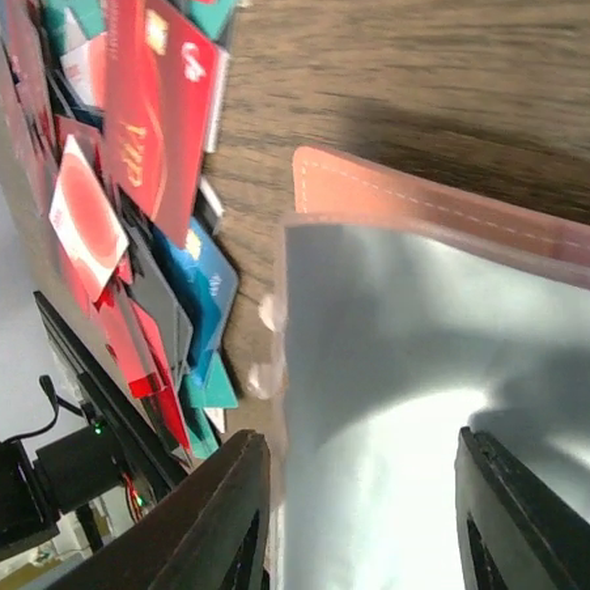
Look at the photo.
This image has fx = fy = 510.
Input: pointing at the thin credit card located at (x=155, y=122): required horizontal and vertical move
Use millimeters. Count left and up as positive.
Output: +71, +46
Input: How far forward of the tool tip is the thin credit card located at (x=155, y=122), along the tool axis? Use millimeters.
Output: 107
